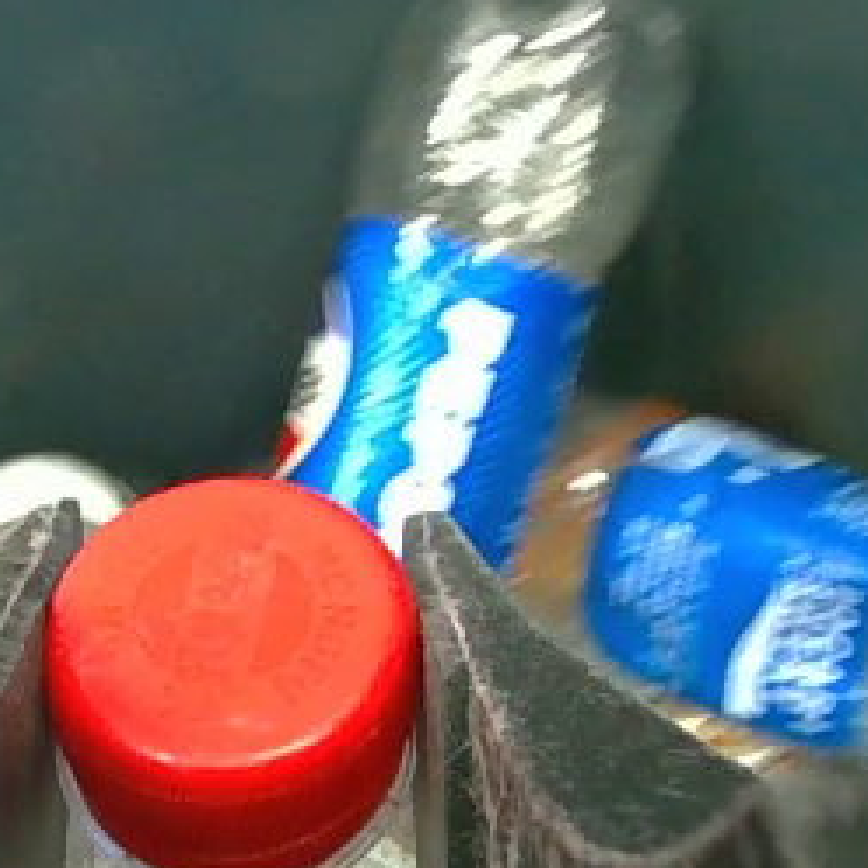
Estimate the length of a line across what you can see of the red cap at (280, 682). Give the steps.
True span ≈ 3.0 cm
Edge pixels: (50, 682), (418, 682)
Span in pixels = 418 - 50 = 368 px
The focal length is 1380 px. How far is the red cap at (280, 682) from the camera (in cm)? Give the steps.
Distance from the camera = focal length × true span / span in pixels = 1380 × 3.0 / 368 = 11.2 cm
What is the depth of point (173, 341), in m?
0.357
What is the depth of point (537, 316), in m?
0.297
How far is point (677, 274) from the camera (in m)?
0.362
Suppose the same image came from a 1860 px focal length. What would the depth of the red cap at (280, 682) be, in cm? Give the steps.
Distance from the camera = focal length × true span / span in pixels = 1860 × 3.0 / 368 = 15.2 cm
